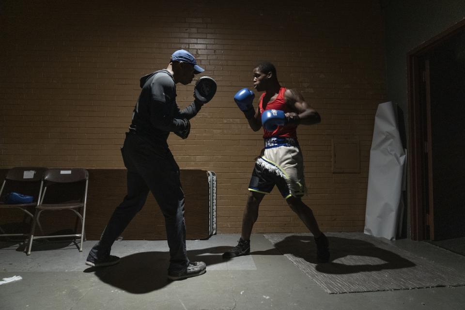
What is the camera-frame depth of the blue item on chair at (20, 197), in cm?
319.3
